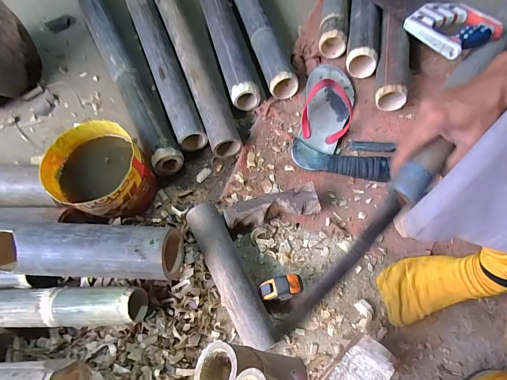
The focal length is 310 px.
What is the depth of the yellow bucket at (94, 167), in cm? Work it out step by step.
Opposite edges: (38, 173), (153, 173)
True span ≈ 20.6 cm
Span in the image = 153 - 38 = 115 px
Depth = focal length × true span / span in the image = 310 × 20.6 / 115 = 55.5 cm
